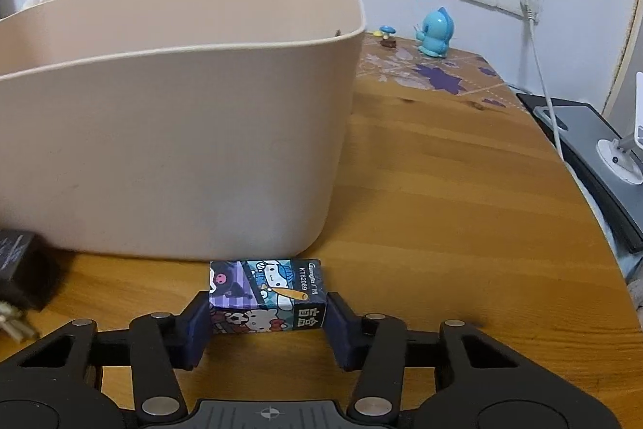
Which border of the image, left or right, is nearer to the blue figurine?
right
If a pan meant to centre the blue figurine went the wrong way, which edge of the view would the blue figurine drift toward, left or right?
right
